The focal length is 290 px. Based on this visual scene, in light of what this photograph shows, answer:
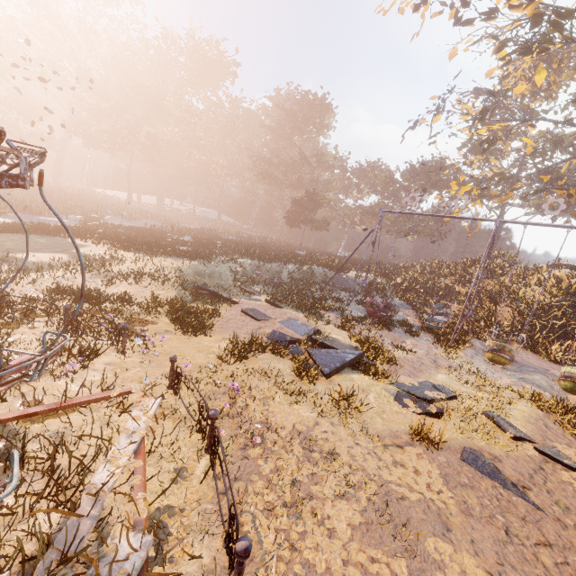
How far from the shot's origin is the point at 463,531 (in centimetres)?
431

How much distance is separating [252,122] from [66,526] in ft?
267

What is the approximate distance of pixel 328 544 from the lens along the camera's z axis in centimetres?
355

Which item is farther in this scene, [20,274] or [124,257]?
[124,257]

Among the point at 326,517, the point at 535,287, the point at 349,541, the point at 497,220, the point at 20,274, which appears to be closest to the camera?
the point at 349,541

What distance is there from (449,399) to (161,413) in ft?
25.8

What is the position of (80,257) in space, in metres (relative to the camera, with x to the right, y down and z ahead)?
(-2.49, -0.36, 3.46)

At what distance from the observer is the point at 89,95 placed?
4609cm

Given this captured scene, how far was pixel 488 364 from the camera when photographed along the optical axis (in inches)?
500

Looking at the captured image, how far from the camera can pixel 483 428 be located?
7223mm

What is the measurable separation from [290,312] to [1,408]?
10.8 meters

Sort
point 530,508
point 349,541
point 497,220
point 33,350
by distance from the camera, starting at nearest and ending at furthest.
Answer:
point 349,541, point 530,508, point 33,350, point 497,220

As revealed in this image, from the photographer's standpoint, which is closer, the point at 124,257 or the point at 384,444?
the point at 384,444

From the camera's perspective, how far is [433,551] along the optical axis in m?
3.72

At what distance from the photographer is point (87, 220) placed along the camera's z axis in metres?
30.7

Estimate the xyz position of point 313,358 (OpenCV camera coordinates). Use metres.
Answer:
(0.82, 2.25, 9.18)

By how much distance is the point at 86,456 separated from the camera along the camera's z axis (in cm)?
422

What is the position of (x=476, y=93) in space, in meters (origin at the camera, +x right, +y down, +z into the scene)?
(26.56, -27.44, 40.56)

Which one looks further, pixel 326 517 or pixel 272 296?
pixel 272 296

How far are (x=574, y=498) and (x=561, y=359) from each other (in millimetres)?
11455

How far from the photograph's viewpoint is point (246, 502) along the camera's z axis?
12.8ft

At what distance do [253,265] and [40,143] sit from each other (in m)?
53.5

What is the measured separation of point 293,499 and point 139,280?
11107 mm
